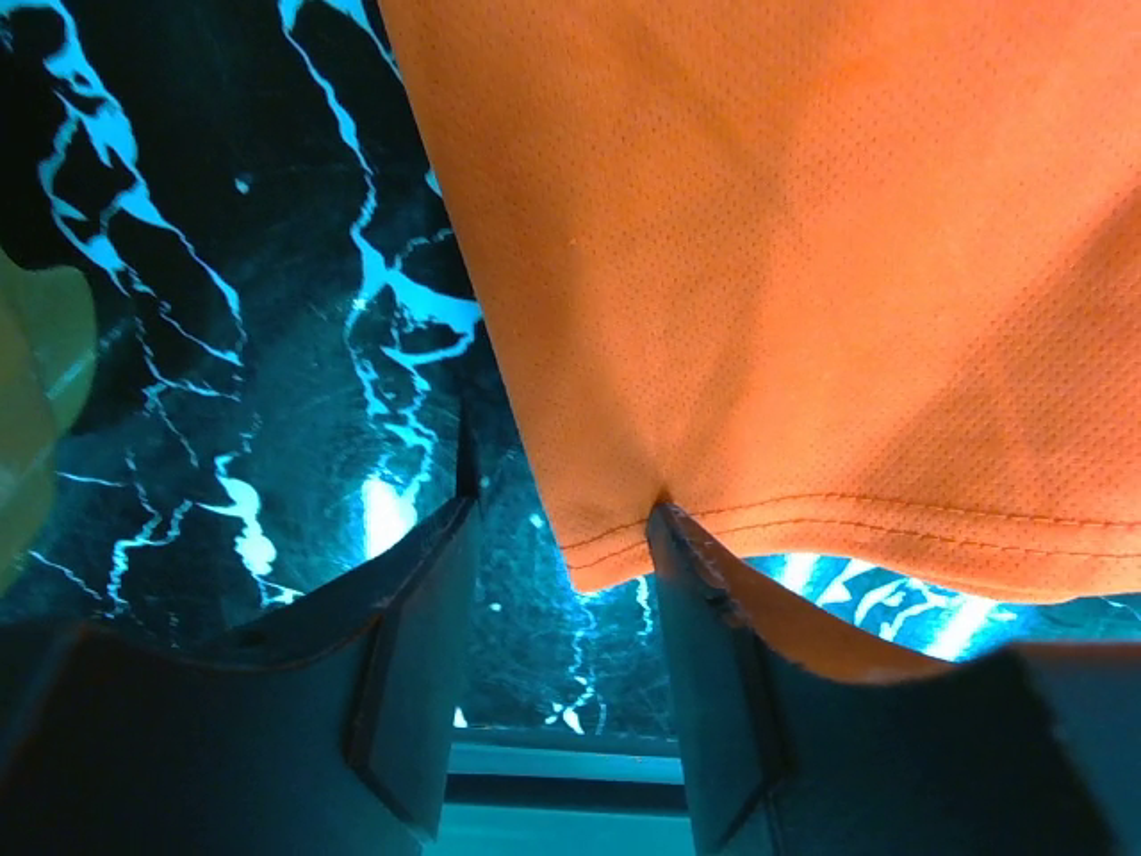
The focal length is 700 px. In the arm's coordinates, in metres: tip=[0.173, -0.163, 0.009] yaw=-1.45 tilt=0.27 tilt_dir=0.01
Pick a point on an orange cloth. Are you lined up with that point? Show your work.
Orange cloth: pixel (803, 254)
Spot straight below the gripper: (564, 524)
Error right in the image ≈ 0.040 m
Error up in the image ≈ 0.061 m
Image right, in the arm's axes = (cos(yaw), sin(yaw)) = (cos(-1.45), sin(-1.45)) = (0.121, -0.993)
Image up, in the arm's axes = (-sin(yaw), cos(yaw)) = (0.993, 0.121)
Move = error right × image right + error up × image up = 0.040 × (0.121, -0.993) + 0.061 × (0.993, 0.121) = (0.065, -0.032) m
Goal = tip + move = (0.173, -0.163) + (0.065, -0.032) = (0.238, -0.195) m
Distance to move = √(0.065² + (-0.032)²) = 0.072 m
Lined up (within 0.02 m)? 0.072 ≥ 0.02, so no
